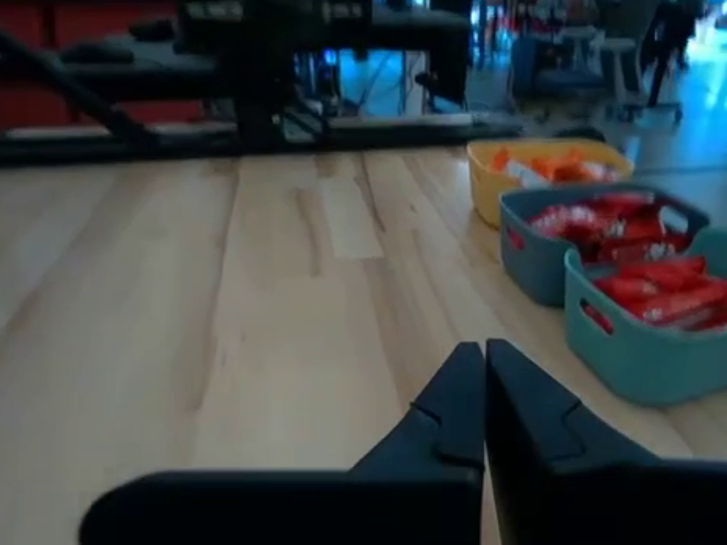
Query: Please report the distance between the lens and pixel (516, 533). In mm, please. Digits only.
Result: 73
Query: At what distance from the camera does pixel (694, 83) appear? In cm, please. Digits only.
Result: 398.5
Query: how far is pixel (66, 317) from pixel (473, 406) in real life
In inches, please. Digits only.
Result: 14.9
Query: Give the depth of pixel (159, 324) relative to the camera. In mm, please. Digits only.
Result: 368
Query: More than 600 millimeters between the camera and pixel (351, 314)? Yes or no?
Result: No.
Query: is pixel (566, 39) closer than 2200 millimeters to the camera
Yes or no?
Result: No.
